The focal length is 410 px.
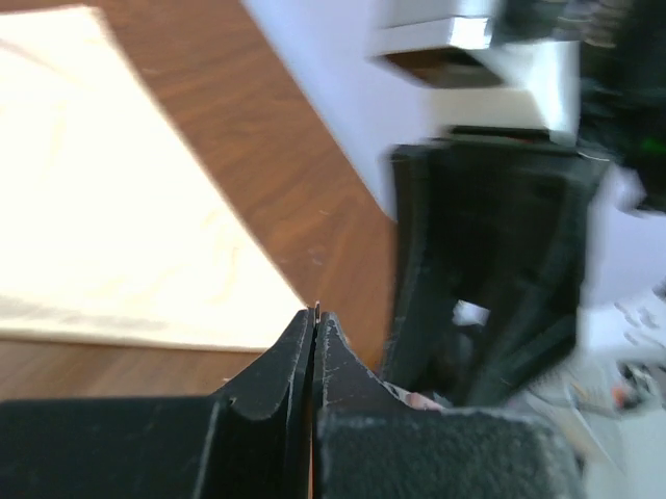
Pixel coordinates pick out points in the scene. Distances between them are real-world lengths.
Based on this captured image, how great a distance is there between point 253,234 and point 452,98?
1.174ft

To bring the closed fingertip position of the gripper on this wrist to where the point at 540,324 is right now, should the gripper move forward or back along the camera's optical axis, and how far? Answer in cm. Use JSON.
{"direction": "forward", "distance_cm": 2.1}

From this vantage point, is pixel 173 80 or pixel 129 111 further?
pixel 173 80

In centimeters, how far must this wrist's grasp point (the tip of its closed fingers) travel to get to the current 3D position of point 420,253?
6.2

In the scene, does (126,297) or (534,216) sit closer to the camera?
(534,216)

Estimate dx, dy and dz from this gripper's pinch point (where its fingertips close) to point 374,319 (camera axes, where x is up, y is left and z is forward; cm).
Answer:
(-7.6, -6.0, 46.2)

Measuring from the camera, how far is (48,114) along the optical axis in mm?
360

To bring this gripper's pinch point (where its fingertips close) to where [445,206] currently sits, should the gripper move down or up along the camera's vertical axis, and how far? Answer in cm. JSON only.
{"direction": "up", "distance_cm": 4.5}

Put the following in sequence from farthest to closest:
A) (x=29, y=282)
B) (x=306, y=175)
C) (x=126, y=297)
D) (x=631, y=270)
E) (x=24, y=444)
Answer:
(x=631, y=270) > (x=306, y=175) > (x=126, y=297) > (x=29, y=282) > (x=24, y=444)

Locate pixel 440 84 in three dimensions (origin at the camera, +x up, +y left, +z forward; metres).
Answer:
(0.069, -0.041, 0.166)

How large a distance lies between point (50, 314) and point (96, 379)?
6.2cm

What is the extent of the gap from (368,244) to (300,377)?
587 millimetres

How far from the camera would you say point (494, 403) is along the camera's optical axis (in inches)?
6.76

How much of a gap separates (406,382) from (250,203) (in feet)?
1.191

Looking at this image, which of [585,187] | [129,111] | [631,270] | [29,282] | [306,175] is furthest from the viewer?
[631,270]

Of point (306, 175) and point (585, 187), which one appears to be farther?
point (306, 175)

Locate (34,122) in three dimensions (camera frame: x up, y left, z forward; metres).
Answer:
(0.114, 0.266, 0.349)

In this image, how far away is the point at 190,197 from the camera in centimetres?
44.3

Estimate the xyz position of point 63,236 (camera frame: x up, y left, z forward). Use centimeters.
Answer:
(1.4, 23.1, 33.6)

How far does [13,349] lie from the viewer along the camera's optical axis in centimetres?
28.7

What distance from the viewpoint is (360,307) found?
596 millimetres

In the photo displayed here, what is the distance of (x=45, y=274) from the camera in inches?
12.44

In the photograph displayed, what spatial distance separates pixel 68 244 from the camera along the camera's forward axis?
0.336 meters

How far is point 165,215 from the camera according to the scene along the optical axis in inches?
16.23

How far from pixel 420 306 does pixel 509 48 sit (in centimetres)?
11.1

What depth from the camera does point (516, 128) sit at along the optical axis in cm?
16.0

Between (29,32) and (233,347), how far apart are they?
0.353 m
